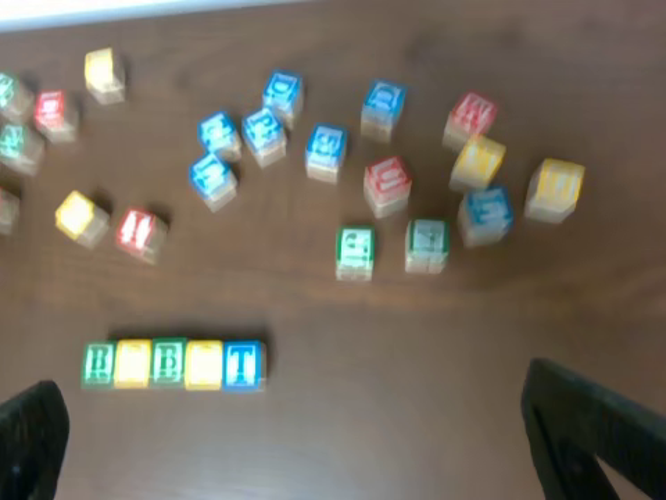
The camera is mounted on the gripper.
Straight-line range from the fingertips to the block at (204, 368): twenty-seven centimetres.
